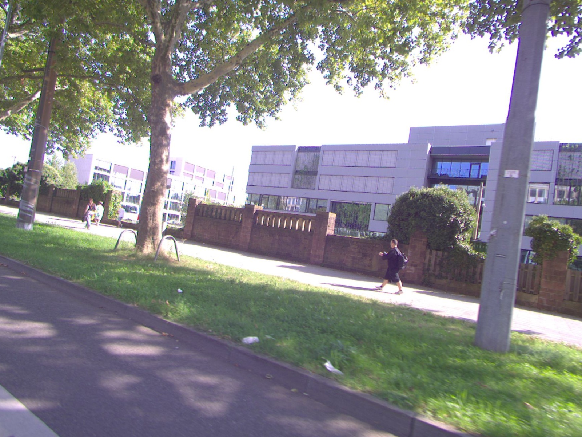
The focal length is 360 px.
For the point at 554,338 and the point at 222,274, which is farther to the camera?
the point at 222,274

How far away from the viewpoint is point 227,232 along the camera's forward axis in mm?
20770

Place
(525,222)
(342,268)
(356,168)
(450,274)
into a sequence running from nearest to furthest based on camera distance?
(525,222) → (450,274) → (342,268) → (356,168)

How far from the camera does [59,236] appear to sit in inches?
537

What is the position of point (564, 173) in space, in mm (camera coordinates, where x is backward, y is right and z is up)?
(-39905, 31476, 4945)

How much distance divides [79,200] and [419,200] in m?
27.8

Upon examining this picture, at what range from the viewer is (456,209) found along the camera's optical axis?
13.8m

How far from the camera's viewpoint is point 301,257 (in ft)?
58.4

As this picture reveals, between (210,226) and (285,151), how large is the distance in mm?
42780

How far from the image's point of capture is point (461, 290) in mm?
13392

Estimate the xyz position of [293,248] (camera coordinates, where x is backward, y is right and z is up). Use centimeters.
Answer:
(-1811, 16, -145)

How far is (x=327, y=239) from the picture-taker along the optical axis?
674 inches

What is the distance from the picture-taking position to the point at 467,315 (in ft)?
29.2

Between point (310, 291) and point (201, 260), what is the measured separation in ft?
15.8

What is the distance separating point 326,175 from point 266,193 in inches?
478

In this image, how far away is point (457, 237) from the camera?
13862 mm

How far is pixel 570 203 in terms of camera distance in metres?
39.1

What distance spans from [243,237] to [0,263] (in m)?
12.8

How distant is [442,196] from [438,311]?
6.40m

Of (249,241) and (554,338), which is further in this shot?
(249,241)

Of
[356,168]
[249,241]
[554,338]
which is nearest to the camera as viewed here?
[554,338]

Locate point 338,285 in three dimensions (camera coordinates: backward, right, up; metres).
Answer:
(-11.34, 1.53, -2.05)

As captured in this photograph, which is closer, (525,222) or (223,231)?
(525,222)
